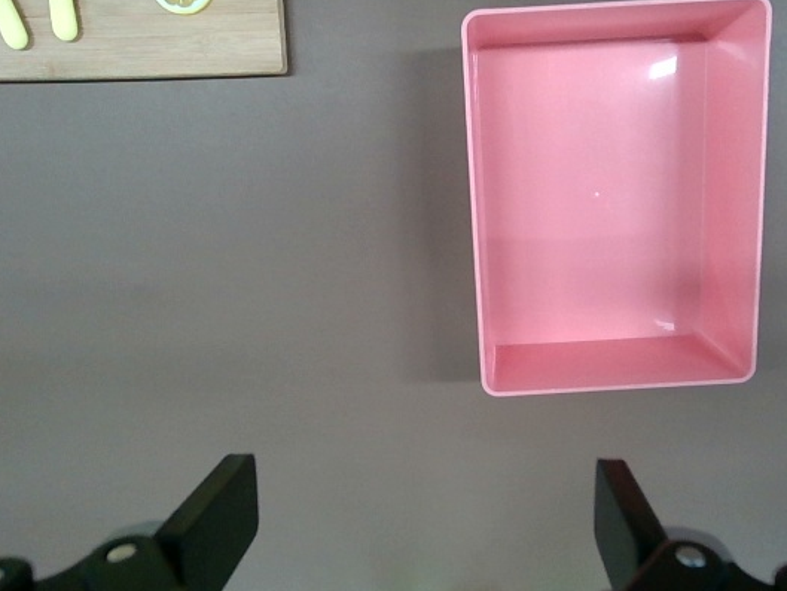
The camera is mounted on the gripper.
How should I move — left/right, up/down — so the gripper aims at the bin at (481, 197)?
=> right 1.0 inches, up 2.9 inches
Along the tool's pointing axis, how far past the tip is the bin?
=> 14.4 inches
